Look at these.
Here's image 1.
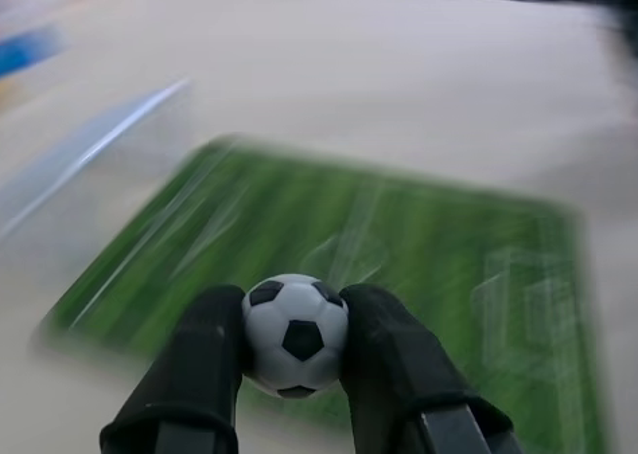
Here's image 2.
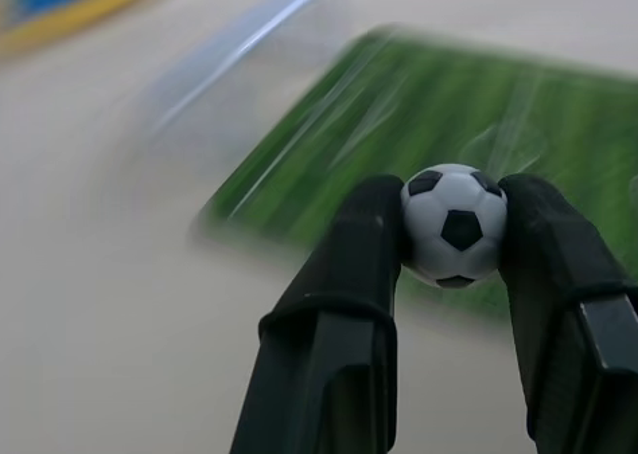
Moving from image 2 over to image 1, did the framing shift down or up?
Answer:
Up
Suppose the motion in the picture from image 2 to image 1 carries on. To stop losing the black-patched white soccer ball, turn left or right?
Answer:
Left
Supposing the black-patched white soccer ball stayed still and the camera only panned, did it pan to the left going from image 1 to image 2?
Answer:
Yes
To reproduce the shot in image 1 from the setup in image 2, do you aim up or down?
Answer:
Up
